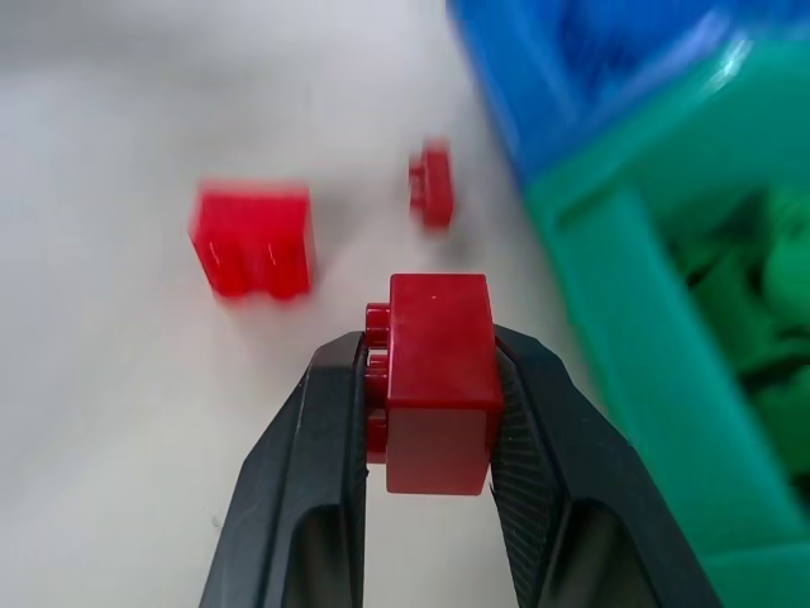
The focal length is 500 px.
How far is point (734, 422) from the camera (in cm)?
10.7
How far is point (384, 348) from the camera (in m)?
0.09
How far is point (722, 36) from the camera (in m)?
0.12
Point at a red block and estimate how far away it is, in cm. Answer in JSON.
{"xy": [437, 380], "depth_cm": 7.8}
